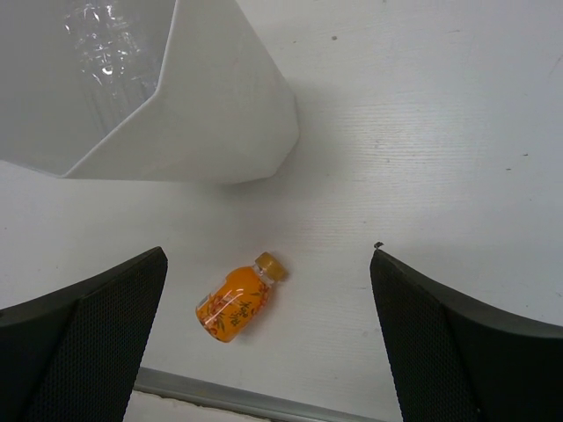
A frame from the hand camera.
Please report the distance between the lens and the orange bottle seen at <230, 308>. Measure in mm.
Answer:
415
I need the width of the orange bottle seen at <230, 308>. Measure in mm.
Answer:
56
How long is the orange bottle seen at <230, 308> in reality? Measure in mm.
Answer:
119
